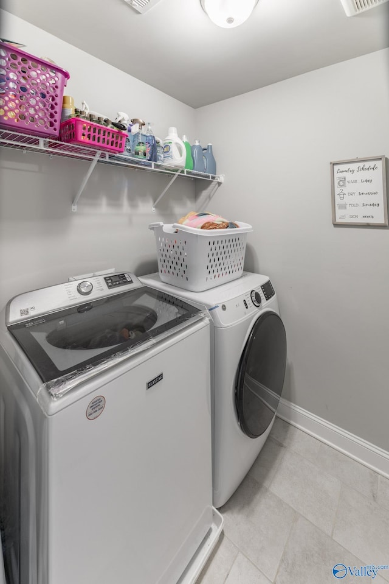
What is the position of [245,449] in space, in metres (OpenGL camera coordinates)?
(0.30, -0.93, -1.53)

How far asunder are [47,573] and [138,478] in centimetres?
31

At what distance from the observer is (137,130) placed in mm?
1520

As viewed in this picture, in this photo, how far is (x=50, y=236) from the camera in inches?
55.9

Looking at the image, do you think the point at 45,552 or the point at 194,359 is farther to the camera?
the point at 194,359

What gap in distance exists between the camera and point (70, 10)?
45.9 inches

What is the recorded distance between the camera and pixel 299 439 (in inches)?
78.2

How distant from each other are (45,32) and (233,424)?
2.22 m

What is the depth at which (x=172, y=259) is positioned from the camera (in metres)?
1.54

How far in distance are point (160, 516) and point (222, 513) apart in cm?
71

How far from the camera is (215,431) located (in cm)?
137

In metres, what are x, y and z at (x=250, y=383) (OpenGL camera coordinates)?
(0.31, -0.50, -1.41)

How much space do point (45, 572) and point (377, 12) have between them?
2.41 metres

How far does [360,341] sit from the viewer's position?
1717mm

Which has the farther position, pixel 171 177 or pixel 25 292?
pixel 171 177

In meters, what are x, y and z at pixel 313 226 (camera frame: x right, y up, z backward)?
(0.83, 0.45, -1.78)

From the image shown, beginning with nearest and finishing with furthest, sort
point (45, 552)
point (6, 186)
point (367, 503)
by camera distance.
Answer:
point (45, 552) → point (6, 186) → point (367, 503)

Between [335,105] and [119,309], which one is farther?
[335,105]

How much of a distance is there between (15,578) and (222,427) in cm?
93

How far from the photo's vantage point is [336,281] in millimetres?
1752

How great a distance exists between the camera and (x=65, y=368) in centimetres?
81

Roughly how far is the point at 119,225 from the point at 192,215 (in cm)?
54

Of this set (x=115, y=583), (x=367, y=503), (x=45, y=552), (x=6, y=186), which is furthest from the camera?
(x=367, y=503)
